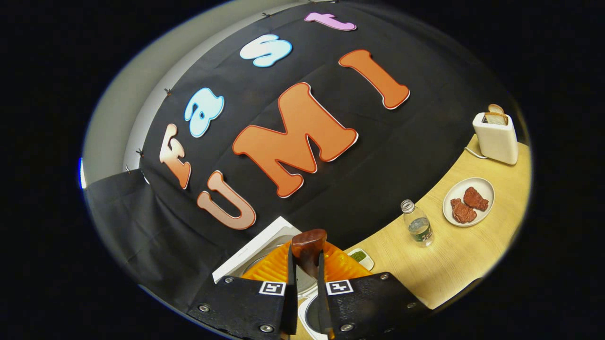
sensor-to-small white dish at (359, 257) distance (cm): 47.7
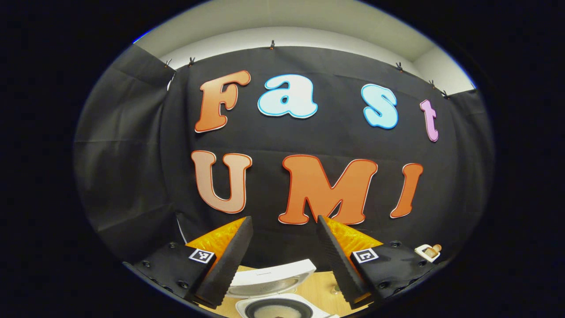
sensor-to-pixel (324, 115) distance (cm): 48.4
